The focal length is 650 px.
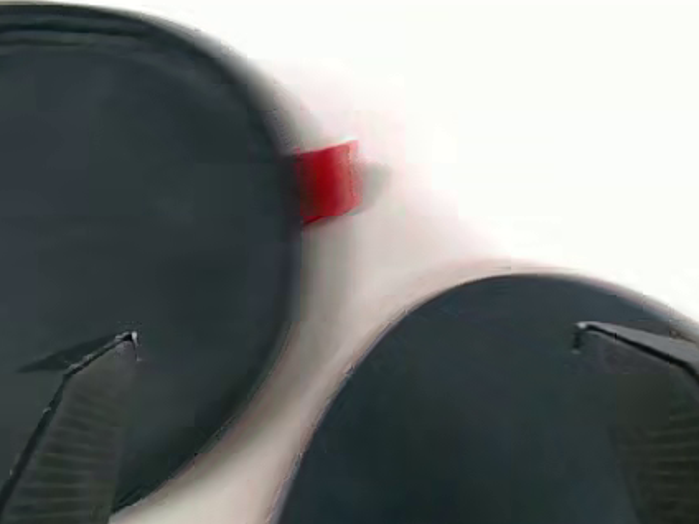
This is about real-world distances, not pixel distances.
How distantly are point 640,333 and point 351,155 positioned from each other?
128mm

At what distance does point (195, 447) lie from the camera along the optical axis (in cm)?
15.2

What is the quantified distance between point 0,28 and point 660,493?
8.52 inches

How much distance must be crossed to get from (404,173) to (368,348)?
0.202 ft

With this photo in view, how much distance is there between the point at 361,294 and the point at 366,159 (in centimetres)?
4.7

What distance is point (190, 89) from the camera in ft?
0.68

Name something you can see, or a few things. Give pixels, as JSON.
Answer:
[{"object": "blade", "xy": [482, 462]}]

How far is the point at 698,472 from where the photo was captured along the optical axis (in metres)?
0.08

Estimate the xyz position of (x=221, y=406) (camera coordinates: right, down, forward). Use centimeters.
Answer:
(-3.1, 3.5, 15.6)

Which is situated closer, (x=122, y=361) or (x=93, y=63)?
(x=122, y=361)

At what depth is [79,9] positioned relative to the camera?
21.5 cm

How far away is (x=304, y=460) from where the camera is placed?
16.4 centimetres

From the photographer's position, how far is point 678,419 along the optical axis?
82 millimetres

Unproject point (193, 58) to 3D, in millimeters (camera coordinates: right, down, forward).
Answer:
(-53, -70, 222)

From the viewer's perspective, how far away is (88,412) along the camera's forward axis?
3.09 inches

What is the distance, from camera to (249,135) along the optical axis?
8.07 inches
